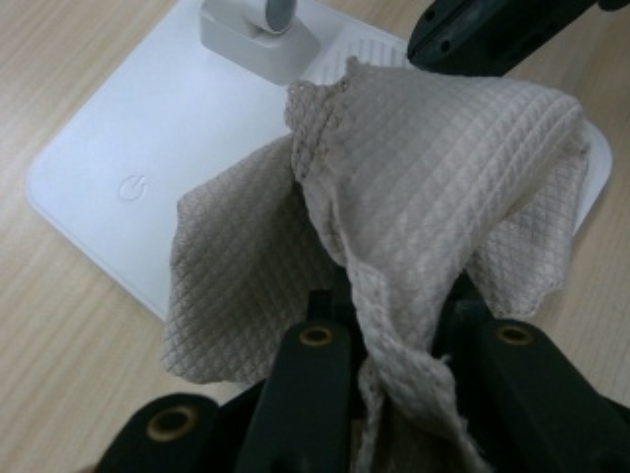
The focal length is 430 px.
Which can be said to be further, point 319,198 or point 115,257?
point 115,257

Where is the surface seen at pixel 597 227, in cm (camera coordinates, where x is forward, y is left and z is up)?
(12.7, -9.0, 0.3)

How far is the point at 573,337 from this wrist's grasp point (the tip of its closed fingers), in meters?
0.060

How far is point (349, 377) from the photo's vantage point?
6.3cm

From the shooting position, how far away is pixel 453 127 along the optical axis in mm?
87

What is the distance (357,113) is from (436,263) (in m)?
0.038

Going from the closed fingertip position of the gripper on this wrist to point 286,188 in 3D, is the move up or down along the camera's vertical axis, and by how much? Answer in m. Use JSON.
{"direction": "up", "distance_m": 0.019}

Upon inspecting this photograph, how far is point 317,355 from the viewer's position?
6.9 cm

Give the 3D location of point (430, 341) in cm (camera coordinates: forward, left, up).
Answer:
(7.8, -2.2, -2.0)

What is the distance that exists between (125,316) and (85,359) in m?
0.018

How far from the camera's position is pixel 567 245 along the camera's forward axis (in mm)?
98

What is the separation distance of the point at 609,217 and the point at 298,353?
115mm

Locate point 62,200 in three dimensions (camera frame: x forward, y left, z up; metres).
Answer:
(0.159, 0.089, 0.013)

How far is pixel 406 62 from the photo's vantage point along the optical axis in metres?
0.140

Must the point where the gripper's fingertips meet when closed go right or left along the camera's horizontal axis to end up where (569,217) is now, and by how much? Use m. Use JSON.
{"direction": "right", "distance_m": 0.042}

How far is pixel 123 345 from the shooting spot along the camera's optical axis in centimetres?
14.9

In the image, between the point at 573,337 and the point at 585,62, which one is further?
the point at 585,62

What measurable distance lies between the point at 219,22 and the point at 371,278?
117mm

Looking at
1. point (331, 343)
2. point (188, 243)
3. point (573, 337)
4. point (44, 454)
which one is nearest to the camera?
point (331, 343)

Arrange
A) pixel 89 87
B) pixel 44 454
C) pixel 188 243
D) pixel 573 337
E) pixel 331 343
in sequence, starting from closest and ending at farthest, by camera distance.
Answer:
pixel 331 343, pixel 188 243, pixel 573 337, pixel 44 454, pixel 89 87

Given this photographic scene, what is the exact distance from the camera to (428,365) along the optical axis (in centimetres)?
6.8

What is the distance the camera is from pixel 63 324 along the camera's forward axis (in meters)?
0.157

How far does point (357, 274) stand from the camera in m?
0.079

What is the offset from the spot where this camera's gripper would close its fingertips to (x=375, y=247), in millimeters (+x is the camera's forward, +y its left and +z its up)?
(-32, 9, 6)

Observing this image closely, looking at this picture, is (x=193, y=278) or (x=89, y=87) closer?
(x=193, y=278)

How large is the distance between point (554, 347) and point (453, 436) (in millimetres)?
21

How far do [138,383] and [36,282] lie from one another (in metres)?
0.059
